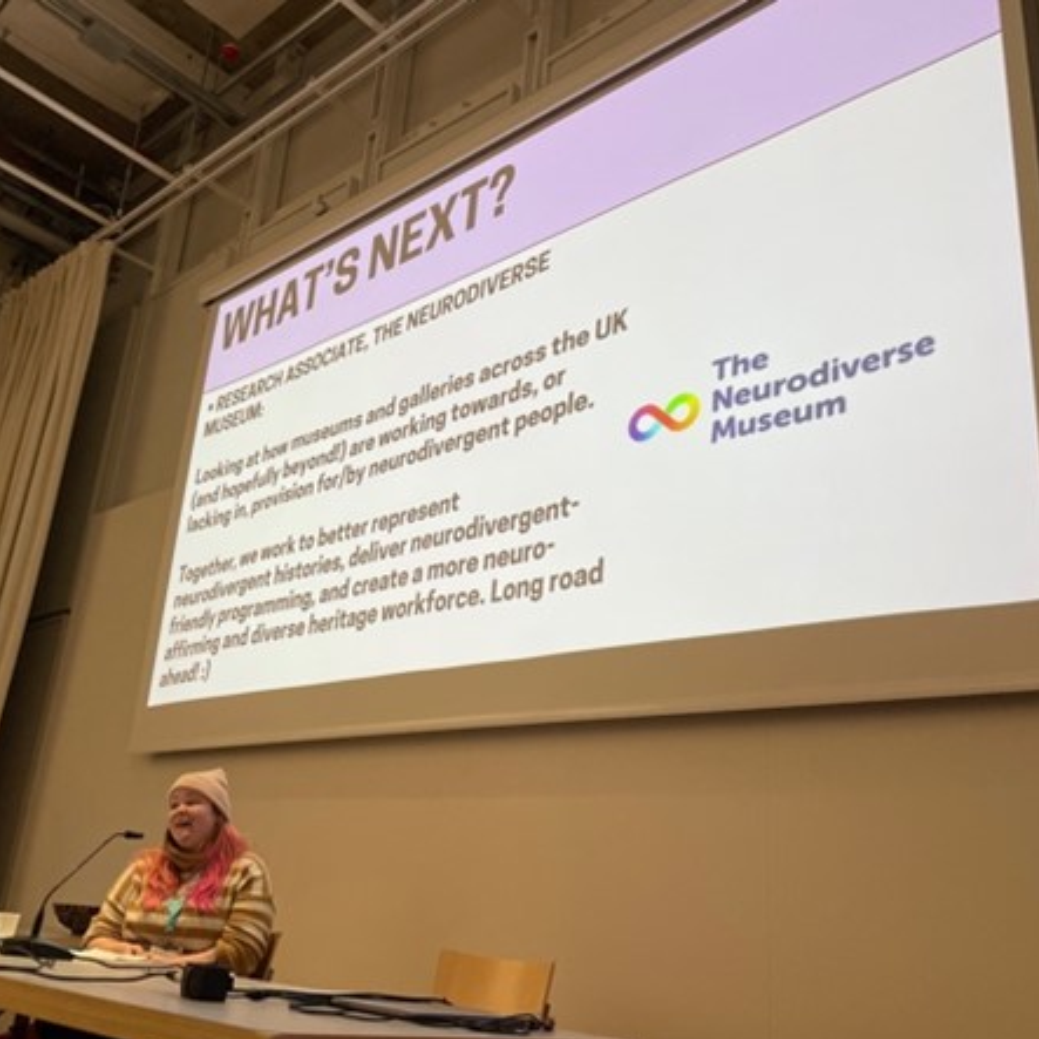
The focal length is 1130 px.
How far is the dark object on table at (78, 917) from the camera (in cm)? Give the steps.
Opposite edges: (52, 909), (99, 909)
Physical size ≈ 12.9 cm
Size in the image = 99 - 52 = 47 px
Distance = focal length * physical size / size in the image = 1130 * 12.9 / 47 = 310.1 cm
